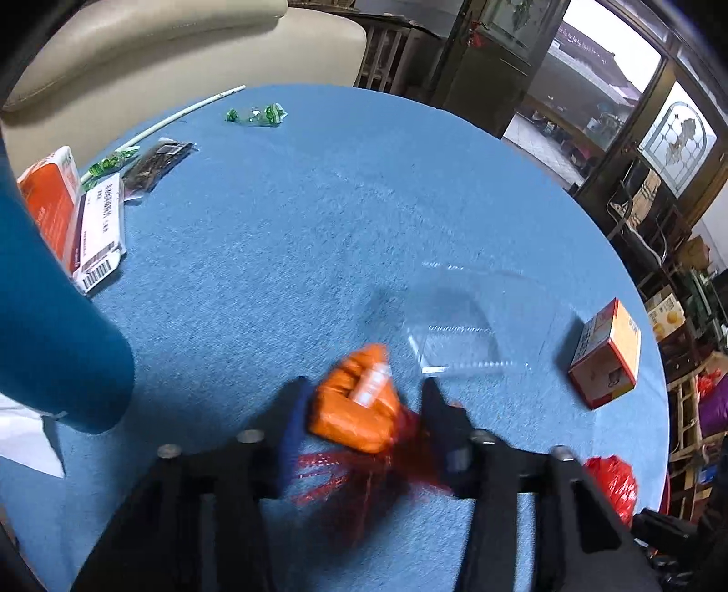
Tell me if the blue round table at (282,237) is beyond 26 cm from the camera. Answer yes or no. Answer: No.
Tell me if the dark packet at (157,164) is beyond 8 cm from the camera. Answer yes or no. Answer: Yes.
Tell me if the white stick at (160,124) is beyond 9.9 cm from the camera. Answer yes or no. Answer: Yes.
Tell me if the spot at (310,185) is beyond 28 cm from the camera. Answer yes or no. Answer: No.
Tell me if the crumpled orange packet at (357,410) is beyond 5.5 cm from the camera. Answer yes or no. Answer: Yes.
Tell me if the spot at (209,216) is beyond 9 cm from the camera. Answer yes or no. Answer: Yes.
